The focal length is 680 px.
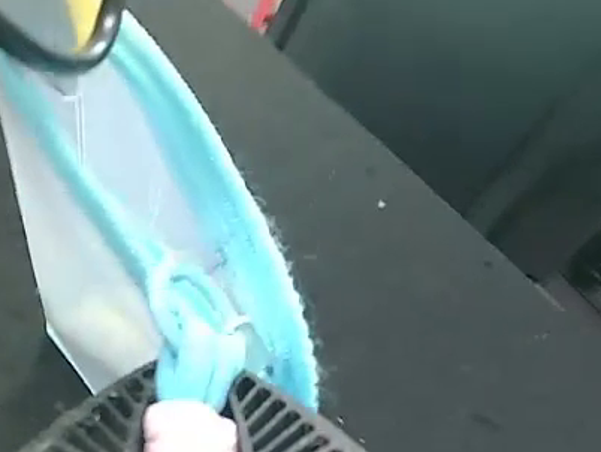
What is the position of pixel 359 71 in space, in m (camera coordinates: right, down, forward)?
(0.063, -0.167, 0.752)

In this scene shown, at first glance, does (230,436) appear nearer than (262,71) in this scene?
Yes

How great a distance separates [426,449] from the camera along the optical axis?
36.3cm

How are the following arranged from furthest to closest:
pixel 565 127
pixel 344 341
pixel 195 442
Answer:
pixel 565 127 → pixel 344 341 → pixel 195 442

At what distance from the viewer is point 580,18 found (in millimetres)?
613

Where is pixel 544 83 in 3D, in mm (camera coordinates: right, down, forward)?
(221, -129, 650)

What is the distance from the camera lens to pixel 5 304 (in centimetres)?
32.7

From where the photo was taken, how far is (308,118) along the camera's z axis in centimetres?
50.6

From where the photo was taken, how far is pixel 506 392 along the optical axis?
0.405m

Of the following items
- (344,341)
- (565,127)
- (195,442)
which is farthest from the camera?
(565,127)

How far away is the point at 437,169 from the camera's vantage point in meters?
0.740

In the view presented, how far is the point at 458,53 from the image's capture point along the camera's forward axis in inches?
26.94

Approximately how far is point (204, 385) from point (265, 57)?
444mm

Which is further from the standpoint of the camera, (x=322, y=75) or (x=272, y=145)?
(x=322, y=75)

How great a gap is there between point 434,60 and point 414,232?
295 millimetres

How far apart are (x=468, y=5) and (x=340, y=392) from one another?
442 millimetres

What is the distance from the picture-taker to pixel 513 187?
71.0 cm

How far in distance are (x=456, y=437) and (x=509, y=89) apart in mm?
398

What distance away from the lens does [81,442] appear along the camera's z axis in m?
0.099

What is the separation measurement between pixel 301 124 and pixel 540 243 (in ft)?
1.164

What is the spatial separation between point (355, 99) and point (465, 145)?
0.132m

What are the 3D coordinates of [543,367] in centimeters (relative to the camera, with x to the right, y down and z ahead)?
(14.7, 8.6, 42.8)

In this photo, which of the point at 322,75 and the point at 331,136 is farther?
the point at 322,75
